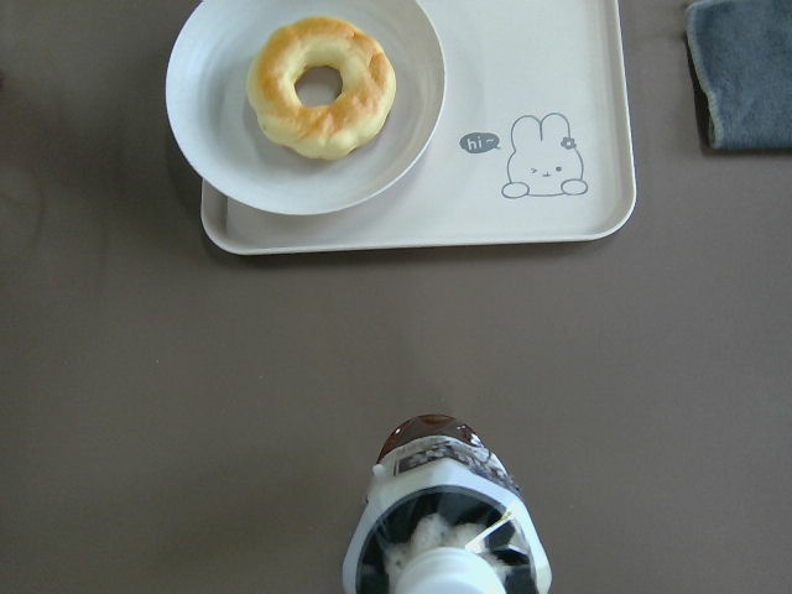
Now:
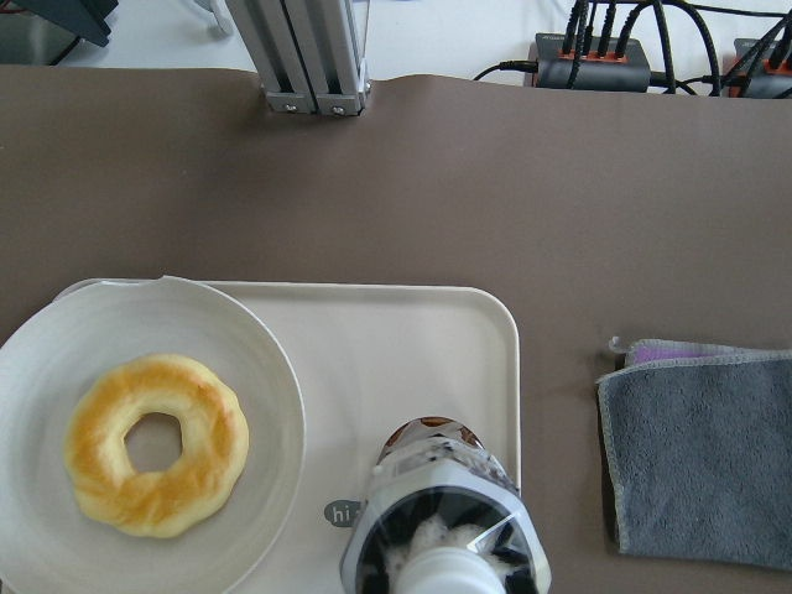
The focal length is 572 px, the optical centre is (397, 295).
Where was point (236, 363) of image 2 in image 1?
[376, 33]
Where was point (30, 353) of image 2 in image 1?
[210, 27]
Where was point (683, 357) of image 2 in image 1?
out of view
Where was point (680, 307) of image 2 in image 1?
out of view
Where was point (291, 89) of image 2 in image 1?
out of view
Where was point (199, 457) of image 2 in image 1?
[360, 85]
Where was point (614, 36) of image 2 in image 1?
out of view
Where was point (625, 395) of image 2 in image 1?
[710, 27]
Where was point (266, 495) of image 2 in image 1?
[412, 129]
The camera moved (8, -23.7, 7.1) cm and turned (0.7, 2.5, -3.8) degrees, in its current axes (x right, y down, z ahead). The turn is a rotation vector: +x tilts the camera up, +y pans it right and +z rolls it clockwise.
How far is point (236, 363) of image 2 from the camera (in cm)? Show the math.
In image 1: (376, 33)
Lens distortion: small
With the camera's turn undone = (376, 33) rotated by (-0.7, -2.5, 3.8) degrees = (368, 39)
Disparity in y = 39 - 363 = -324 px
Pixels from centre = 39 - 295 = -256 px
Depth = (focal length · move down - pixels from centre · move ahead) / disparity = (572 · (-23.7) - (-256) · 7.1) / (-324) = (-13556.4 - (-1817.6)) / (-324) = -11738.8 / (-324) = 36.2 cm
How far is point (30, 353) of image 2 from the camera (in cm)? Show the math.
In image 1: (210, 27)
Lens distortion: small
With the camera's turn undone = (210, 27) rotated by (-0.7, -2.5, 3.8) degrees = (201, 19)
Disparity in y = 19 - 353 = -334 px
Pixels from centre = 19 - 295 = -276 px
Depth = (focal length · move down - pixels from centre · move ahead) / disparity = (572 · (-23.7) - (-276) · 7.1) / (-334) = (-13556.4 - (-1959.6)) / (-334) = -11596.8 / (-334) = 34.7 cm
